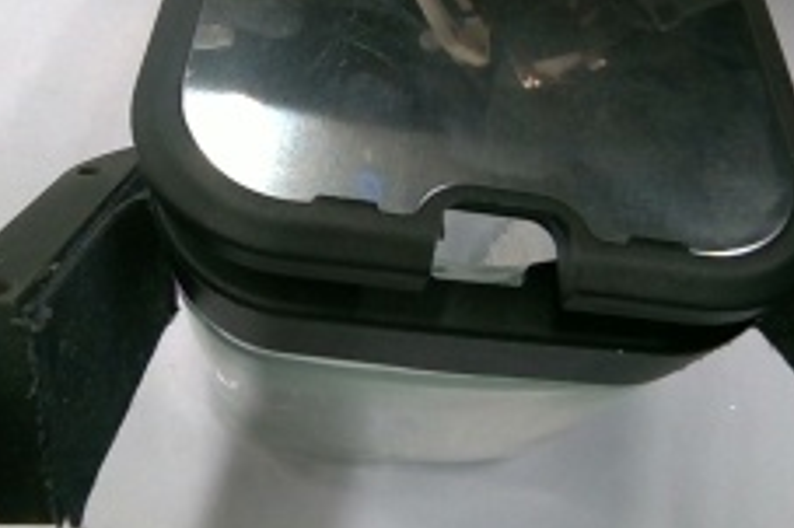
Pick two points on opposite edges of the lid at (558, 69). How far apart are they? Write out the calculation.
Physical size ≈ 6.8 cm
Edges: (157, 23), (793, 96)
Size in pixels = √((793 - 157)² + (96 - 23)²) = 640 px
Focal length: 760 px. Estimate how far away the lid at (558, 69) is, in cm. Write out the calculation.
Distance = focal length × physical size / size in pixels = 760 × 6.8 / 640 = 8.1 cm
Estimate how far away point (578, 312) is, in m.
0.076
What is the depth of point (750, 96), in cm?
8.2
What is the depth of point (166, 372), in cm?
15.3
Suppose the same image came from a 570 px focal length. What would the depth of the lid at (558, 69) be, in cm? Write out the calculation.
Distance = focal length × physical size / size in pixels = 570 × 6.8 / 640 = 6.1 cm
